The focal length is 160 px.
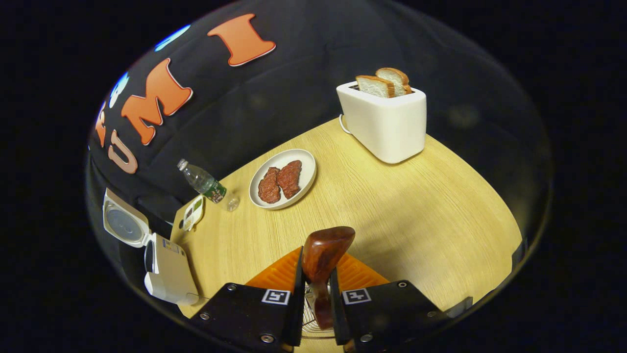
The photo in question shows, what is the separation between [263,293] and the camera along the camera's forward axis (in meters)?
0.061

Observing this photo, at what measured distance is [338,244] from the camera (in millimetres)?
83

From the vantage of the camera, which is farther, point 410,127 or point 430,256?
point 410,127

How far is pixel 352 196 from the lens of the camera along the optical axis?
0.962 feet

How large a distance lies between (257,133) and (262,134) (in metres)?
0.020

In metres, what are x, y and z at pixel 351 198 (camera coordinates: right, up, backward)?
(0.071, -0.040, -0.291)

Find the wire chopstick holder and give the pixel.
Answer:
(307,323)

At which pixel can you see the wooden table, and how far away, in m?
[392, 205], 0.246 m

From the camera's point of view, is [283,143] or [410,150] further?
[283,143]

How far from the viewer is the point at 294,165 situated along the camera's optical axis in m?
0.407

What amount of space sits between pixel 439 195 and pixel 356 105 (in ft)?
0.800

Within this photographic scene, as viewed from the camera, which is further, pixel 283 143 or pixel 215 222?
pixel 283 143

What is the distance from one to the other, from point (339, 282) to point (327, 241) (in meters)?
0.036

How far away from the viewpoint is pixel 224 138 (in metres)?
0.481

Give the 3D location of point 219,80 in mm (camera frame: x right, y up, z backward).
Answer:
(-295, 352, -323)

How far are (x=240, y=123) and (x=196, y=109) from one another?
0.181 m

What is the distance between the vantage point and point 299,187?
1.179 ft

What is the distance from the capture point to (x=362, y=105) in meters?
0.240

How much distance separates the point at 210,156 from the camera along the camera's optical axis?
1.673 feet
